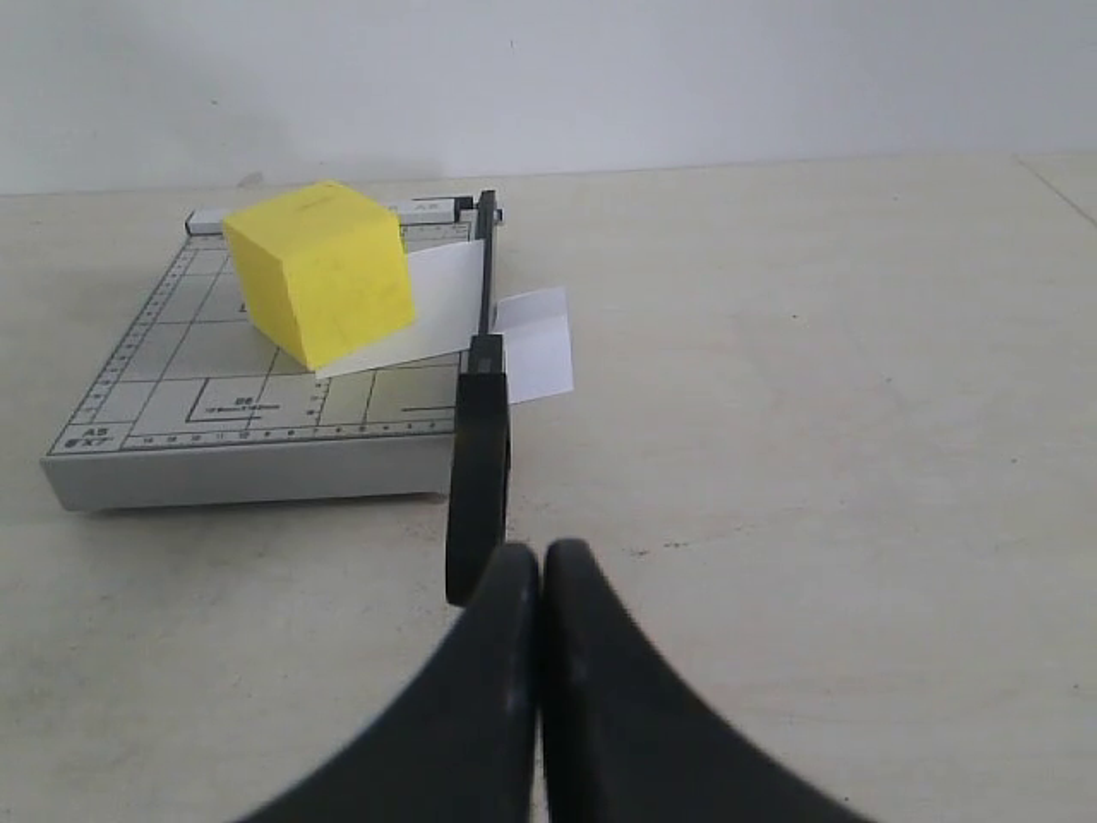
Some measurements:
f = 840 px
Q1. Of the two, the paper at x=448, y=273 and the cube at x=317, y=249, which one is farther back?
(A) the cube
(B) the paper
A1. B

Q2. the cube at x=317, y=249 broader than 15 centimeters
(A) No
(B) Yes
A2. A

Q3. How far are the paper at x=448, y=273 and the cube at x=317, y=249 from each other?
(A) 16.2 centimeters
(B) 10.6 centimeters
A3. B

